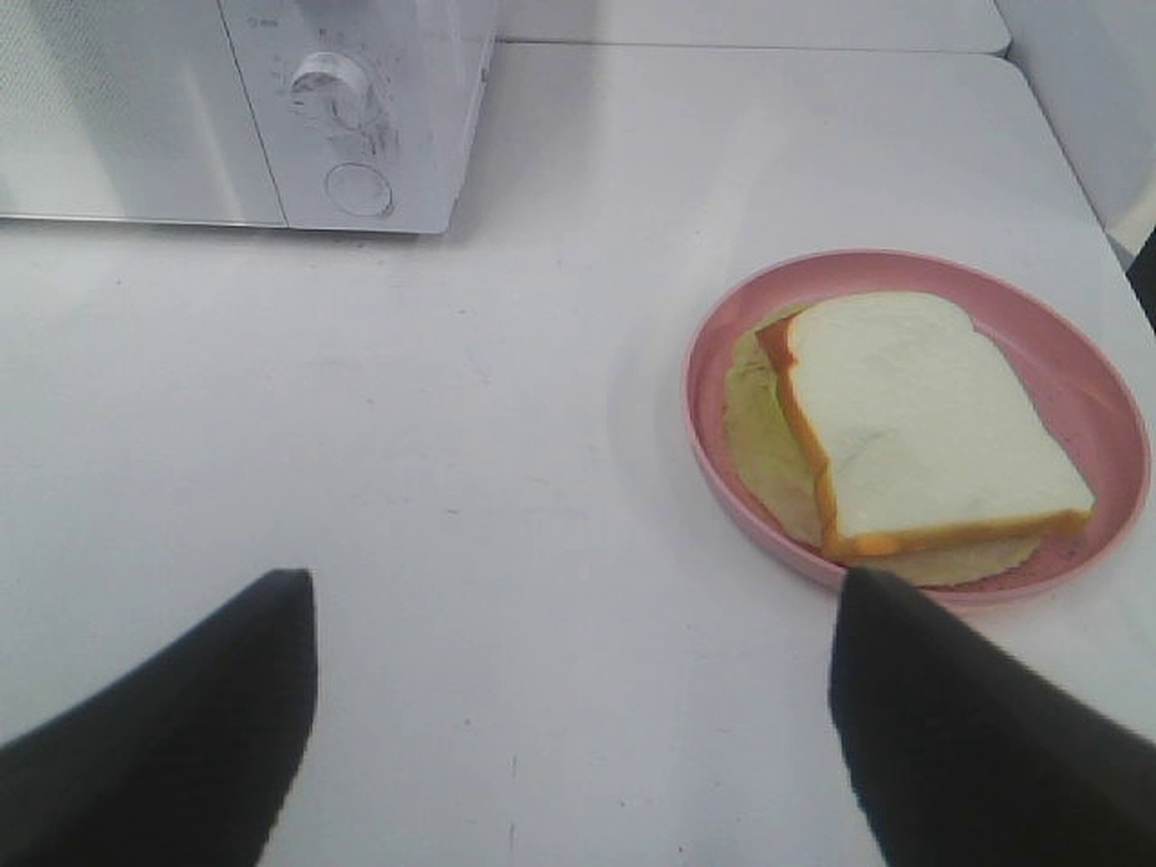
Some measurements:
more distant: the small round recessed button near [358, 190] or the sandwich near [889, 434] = small round recessed button
